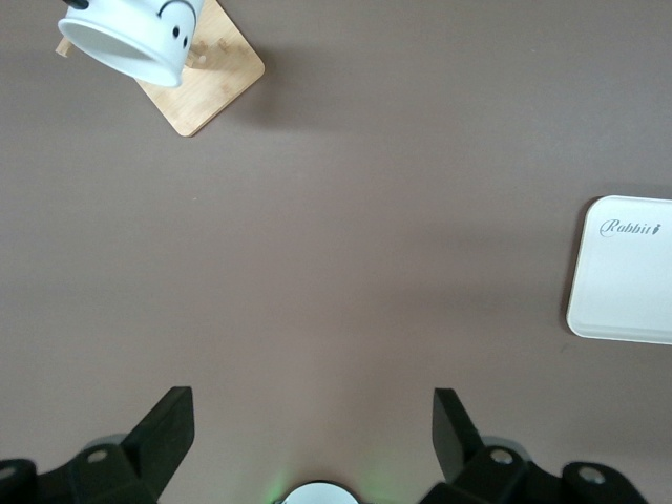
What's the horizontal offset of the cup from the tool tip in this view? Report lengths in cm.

14.1 cm left

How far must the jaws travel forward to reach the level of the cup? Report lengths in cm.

around 16.3 cm

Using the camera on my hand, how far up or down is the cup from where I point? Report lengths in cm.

21.6 cm up

